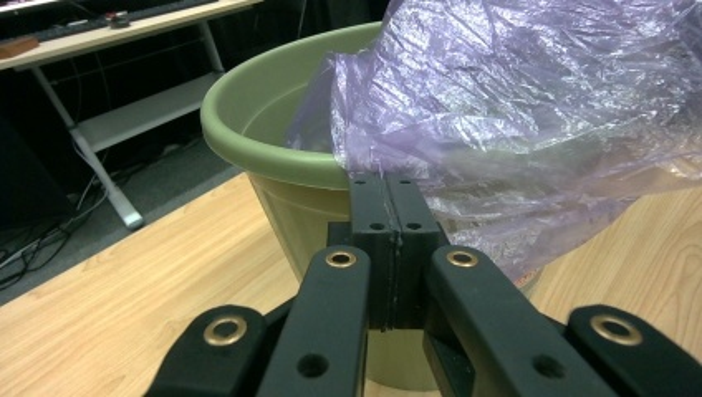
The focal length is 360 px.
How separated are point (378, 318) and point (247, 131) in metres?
0.169

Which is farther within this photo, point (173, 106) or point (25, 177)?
point (173, 106)

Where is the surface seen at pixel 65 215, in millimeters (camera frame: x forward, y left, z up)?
(1457, 1169, -70)

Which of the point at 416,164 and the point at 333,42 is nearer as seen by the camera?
the point at 416,164

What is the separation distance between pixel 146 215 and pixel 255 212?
4.677 ft

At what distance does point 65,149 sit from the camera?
62.99 inches

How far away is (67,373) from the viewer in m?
0.295

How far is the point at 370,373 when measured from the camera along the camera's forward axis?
0.246 metres

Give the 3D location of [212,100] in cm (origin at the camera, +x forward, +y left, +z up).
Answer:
(18.5, 7.1, 5.1)

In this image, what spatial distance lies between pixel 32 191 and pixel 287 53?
5.291ft

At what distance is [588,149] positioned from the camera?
0.328 ft

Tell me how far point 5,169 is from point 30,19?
0.577 metres

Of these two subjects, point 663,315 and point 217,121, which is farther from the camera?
point 663,315

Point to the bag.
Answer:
[512, 106]

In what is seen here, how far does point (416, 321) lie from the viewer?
90 mm

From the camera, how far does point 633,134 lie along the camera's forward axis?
0.324 feet

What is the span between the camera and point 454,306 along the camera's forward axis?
0.065 metres

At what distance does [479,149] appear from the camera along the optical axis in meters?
0.106
